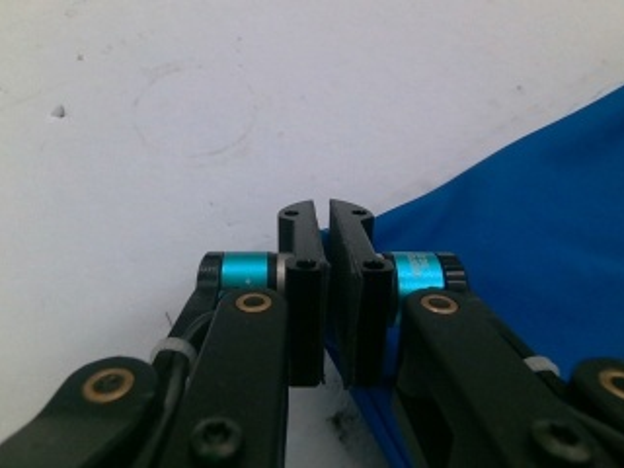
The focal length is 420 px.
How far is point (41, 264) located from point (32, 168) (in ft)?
0.137

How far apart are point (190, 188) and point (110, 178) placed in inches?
1.19

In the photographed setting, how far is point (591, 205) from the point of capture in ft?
0.516

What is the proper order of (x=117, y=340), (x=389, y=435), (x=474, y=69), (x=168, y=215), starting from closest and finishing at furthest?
(x=389, y=435) → (x=117, y=340) → (x=168, y=215) → (x=474, y=69)

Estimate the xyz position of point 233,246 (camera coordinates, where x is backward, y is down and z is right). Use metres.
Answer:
(-0.141, 0.004, -0.027)

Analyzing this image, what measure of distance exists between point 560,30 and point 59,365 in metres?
0.256

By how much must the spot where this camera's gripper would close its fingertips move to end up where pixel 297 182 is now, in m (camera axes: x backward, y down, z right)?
(-0.044, -0.021, -0.008)

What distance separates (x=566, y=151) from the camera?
169mm

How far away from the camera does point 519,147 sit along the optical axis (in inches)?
6.60

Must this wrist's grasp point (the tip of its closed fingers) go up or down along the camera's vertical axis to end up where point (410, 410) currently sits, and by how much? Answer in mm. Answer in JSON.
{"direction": "down", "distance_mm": 30}

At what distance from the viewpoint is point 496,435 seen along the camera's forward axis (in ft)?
0.163

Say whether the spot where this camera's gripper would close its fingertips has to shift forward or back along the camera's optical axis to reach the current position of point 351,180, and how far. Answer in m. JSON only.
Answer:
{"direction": "forward", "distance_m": 0.047}

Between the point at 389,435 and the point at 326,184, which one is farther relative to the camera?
the point at 326,184

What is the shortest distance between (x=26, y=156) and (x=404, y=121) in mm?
148

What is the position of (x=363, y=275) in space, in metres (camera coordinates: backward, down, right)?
(-0.083, 0.008, 0.010)

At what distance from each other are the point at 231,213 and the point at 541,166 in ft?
0.383

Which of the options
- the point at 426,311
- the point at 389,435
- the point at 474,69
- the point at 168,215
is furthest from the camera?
the point at 474,69

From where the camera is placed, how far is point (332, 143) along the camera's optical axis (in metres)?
0.167

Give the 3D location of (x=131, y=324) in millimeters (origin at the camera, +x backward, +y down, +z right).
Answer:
(-126, 28, -55)

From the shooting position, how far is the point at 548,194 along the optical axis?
0.519 feet

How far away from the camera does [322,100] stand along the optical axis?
17.8cm

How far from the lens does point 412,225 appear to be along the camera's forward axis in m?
0.142

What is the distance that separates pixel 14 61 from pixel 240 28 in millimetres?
102

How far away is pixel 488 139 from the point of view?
174 millimetres

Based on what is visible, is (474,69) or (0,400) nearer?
(0,400)

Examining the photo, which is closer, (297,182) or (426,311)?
(426,311)

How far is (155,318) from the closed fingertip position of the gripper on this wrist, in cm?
5.8
